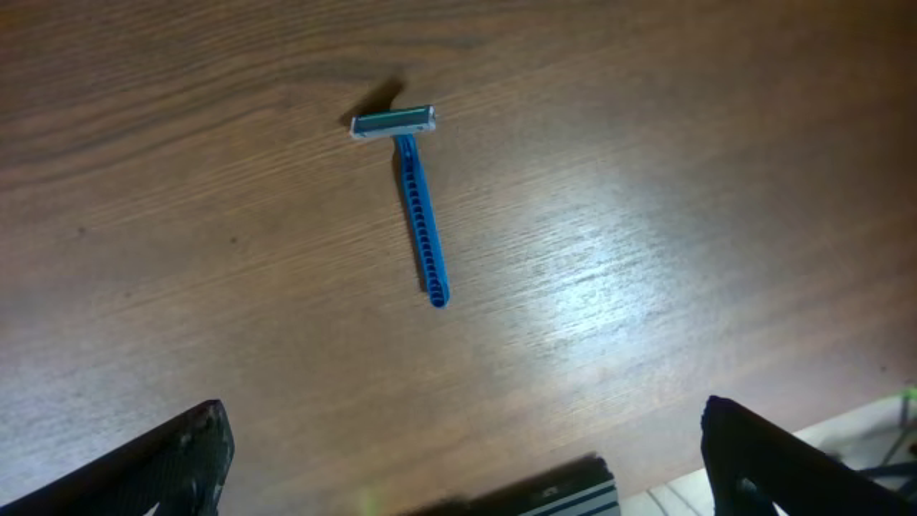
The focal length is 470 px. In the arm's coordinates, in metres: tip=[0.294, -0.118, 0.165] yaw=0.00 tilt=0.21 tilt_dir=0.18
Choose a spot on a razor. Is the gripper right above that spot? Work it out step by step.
Razor: at (416, 201)
Going straight down, the gripper lands at: (390, 199)
Gap right in the picture: about 0.013 m
Gap up in the picture: about 0.000 m
Picture right, in the arm's axes = (cos(yaw), sin(yaw)) = (cos(0.00), sin(0.00)) = (1.000, 0.000)
Picture up, in the arm's axes = (-sin(yaw), cos(yaw)) = (0.000, 1.000)
Move = gap right * picture right + gap up * picture up = 0.013 * (1.000, 0.000) + 0.000 * (0.000, 1.000) = (0.013, 0.000) m
Goal = tip + move = (0.294, -0.118) + (0.013, 0.000) = (0.307, -0.118) m
Distance to move = sqrt(0.013^2 + 0.000^2) = 0.013 m
Lined up (within 0.02 m)? 0.013 < 0.02, so yes
